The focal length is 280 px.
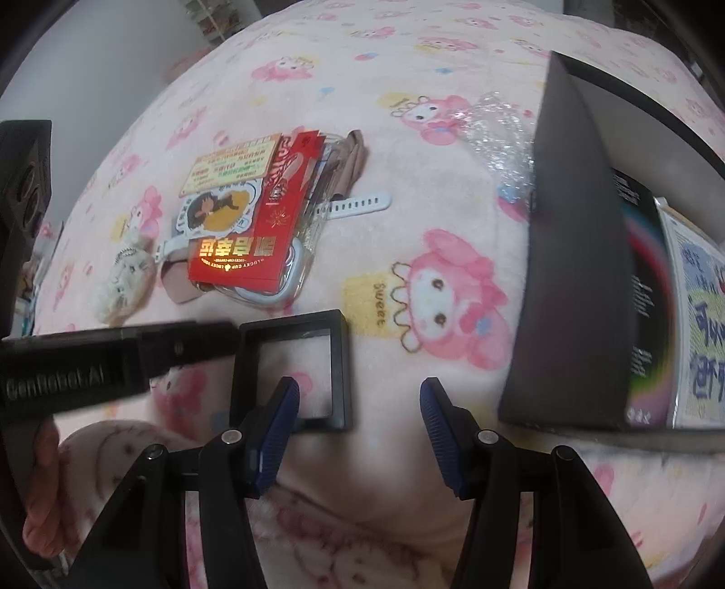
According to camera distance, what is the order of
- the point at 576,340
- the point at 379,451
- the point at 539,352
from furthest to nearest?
1. the point at 379,451
2. the point at 539,352
3. the point at 576,340

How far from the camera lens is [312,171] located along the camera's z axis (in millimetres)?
191

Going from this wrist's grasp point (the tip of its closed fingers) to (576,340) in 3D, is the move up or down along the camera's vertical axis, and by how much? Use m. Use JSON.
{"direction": "up", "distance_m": 0.025}

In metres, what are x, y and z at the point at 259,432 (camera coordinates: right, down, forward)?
(-0.032, 0.040, 0.080)

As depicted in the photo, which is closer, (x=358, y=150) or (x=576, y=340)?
(x=576, y=340)

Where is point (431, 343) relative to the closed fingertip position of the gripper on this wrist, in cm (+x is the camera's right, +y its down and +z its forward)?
(4.0, -1.6, 2.4)

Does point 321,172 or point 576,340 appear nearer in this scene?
point 576,340

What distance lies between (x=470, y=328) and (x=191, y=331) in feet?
0.475

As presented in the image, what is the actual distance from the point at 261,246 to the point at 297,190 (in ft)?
0.159

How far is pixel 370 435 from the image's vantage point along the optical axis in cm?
14.1

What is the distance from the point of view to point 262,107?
247 millimetres

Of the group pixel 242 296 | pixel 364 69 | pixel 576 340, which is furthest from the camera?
pixel 364 69

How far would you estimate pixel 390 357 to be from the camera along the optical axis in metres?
0.156

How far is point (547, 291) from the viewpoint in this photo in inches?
4.42

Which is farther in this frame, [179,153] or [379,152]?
[179,153]

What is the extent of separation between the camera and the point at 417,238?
0.175 meters

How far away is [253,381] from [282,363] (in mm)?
22

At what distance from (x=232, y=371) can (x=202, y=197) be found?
6.13 inches

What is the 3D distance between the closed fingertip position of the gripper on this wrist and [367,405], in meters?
0.026

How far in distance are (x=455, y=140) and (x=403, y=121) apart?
0.054m

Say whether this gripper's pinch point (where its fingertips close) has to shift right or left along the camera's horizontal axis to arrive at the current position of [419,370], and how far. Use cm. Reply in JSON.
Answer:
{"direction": "right", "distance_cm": 3.3}

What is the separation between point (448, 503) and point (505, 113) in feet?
1.045

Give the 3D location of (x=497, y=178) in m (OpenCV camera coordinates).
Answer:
(0.106, -0.099, 0.177)

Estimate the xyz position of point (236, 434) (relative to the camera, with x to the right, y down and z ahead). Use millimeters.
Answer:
(-39, 40, 76)

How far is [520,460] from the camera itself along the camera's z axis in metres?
0.065

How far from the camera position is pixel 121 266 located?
7.86 inches

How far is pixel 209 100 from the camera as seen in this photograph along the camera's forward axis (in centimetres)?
27.9
